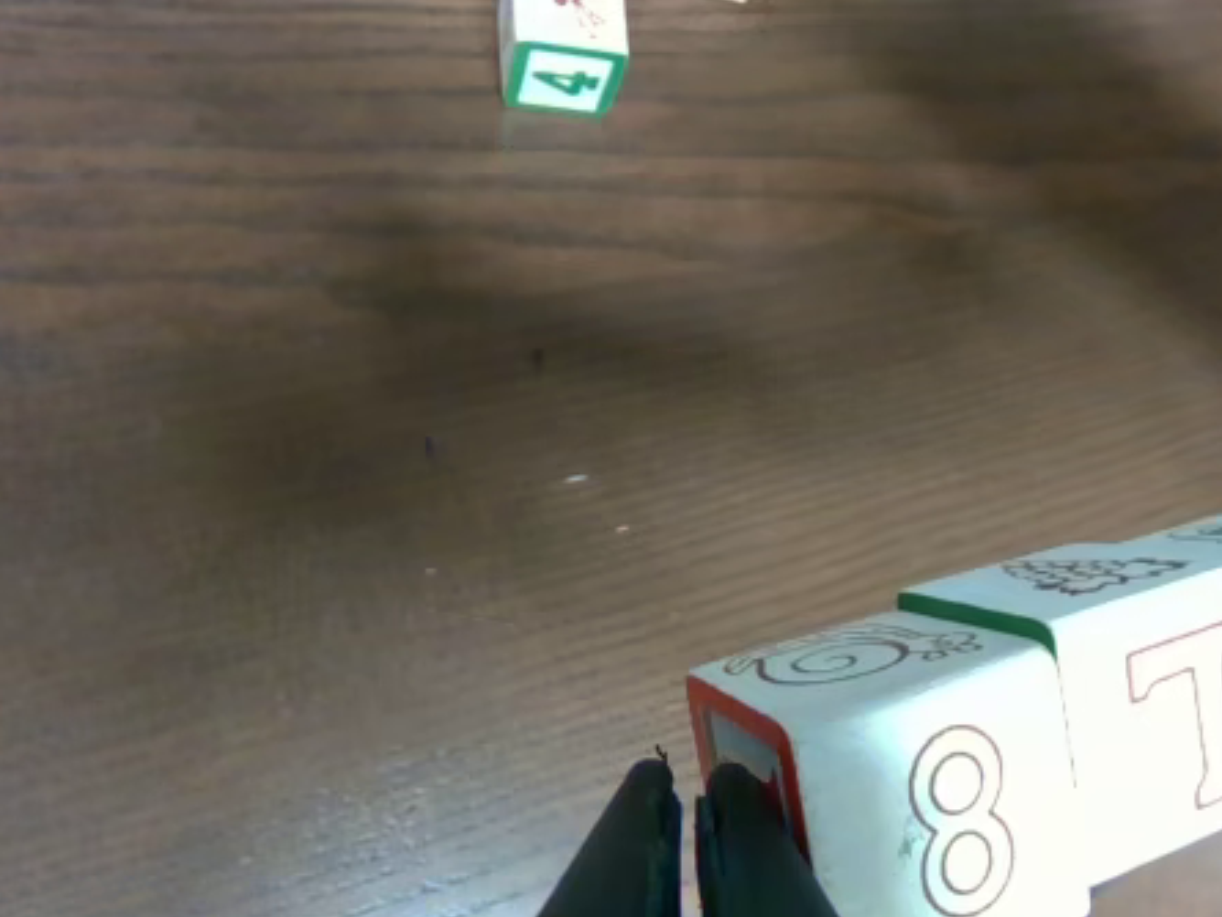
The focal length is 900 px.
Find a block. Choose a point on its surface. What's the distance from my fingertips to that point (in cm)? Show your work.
Where the fingertips would meet: at (686, 809), depth ≈ 9.5 cm
Block: at (553, 67), depth ≈ 23.7 cm
Ahead = object depth − fingertip depth = 23.7 − 9.5 = 14.2 cm
Right of the fingertips ≈ -3.7 cm
Down from the fingertips ≈ -14.8 cm
Distance = √(ahead² + right² + down²) = √(14.2² + (-3.7)² + (-14.8)²) = 20.8 cm
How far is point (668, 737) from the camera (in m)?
0.232
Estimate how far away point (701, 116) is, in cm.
27.3
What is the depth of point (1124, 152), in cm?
33.0
